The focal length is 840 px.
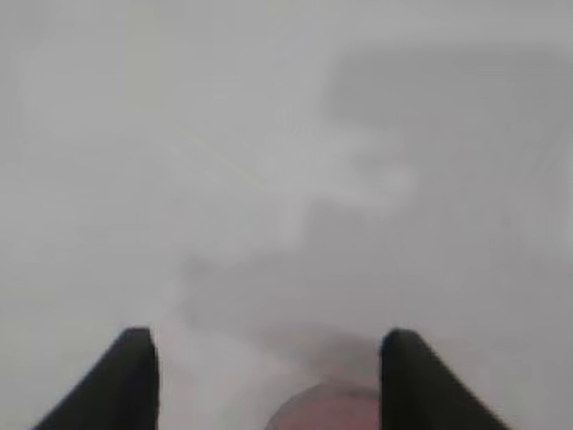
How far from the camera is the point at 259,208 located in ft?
0.881

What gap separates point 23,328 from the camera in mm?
294

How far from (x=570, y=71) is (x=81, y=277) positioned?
16.9 centimetres

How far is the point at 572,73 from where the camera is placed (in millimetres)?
245

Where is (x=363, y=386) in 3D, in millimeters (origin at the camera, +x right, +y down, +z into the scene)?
(24, 53, 264)

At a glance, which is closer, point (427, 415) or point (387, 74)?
point (427, 415)

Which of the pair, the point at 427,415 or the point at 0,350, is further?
the point at 0,350

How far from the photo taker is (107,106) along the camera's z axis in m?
0.277

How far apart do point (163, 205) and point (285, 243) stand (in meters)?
0.043

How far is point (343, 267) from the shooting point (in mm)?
264

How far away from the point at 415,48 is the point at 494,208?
5.3cm

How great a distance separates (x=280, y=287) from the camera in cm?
26.9

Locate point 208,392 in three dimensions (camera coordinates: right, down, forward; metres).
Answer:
(-0.025, 0.058, 0.278)

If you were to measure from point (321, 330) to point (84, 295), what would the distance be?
0.082 metres

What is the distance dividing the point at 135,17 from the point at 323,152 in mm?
76

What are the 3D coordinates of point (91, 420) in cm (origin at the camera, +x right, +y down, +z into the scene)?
(-2.1, 2.2, 9.4)

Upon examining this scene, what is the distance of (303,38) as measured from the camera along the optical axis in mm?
261

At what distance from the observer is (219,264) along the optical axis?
0.896 ft

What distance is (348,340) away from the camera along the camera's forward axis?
26.6 cm

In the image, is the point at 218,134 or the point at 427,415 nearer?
the point at 427,415
